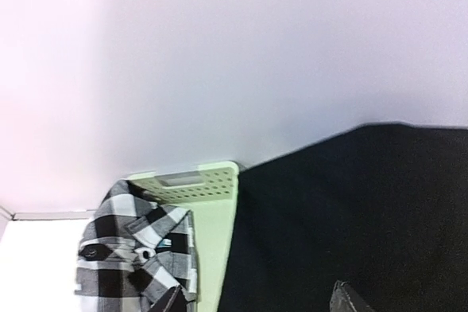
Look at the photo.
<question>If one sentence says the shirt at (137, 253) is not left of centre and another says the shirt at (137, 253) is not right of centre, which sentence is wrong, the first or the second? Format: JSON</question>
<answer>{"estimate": "the first"}</answer>
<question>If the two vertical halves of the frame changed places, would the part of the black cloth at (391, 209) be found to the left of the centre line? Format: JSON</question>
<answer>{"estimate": "yes"}</answer>
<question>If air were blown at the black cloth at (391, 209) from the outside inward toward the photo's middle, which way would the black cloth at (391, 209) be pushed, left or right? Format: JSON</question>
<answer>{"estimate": "left"}</answer>
